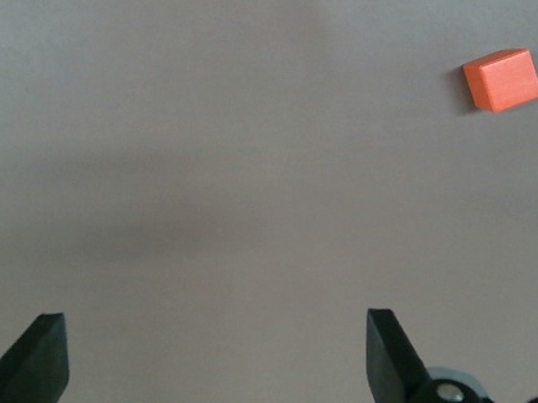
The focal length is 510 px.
Could you work out the full three-part move from my fingertips to the orange block? (in cm) right: 25.0, up: 8.3, forward: 32.9
